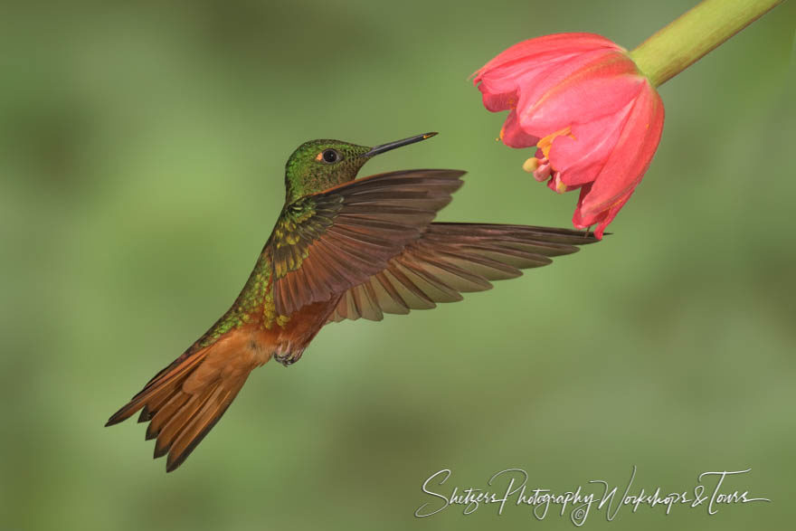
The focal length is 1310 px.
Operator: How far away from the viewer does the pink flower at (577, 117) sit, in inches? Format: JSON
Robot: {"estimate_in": 10.5}
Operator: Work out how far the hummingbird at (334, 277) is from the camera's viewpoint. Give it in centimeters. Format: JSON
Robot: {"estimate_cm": 30.2}
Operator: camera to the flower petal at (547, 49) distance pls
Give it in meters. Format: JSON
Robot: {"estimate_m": 0.274}
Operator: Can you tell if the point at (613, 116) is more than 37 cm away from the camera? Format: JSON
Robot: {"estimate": false}
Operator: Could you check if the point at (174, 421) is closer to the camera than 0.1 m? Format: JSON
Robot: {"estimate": false}
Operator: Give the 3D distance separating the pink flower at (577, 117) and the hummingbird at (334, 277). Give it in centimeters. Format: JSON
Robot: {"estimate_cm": 7.1}
